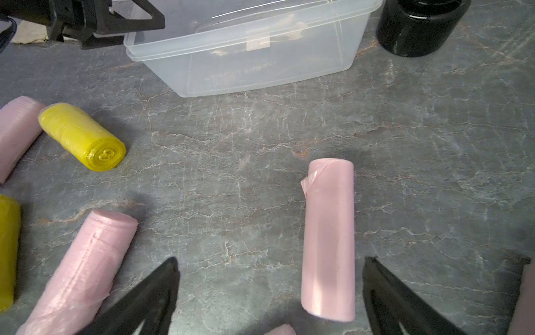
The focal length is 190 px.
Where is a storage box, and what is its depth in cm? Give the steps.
Pixel: (227, 45)
Edges: (126, 48), (357, 48)
Apparent size = 357 - 126 = 231 px
True size ~ 27.7 cm
Distance = focal length * true size / apparent size = 190 * 27.7 / 231 = 22.8 cm
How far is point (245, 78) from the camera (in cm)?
26.2
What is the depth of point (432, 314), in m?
0.06
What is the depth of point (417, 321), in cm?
6.1
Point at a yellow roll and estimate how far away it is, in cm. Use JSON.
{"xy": [65, 122], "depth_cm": 26.2}
